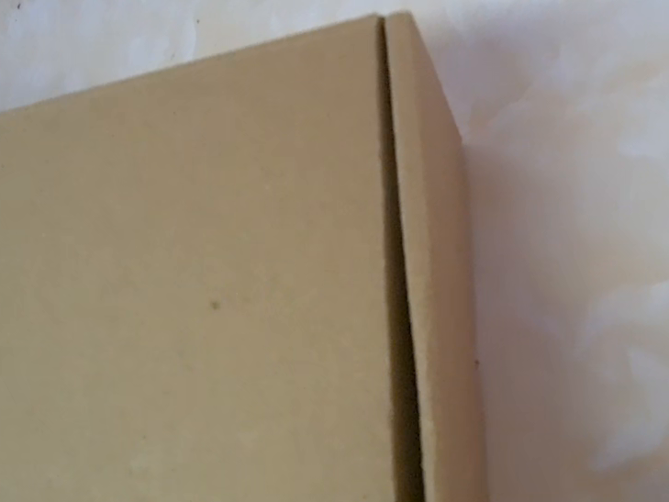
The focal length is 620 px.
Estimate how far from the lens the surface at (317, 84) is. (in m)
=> 0.132 m
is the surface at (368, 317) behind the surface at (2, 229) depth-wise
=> no
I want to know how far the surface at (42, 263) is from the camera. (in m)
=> 0.149 m
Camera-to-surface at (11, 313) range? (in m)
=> 0.148 m
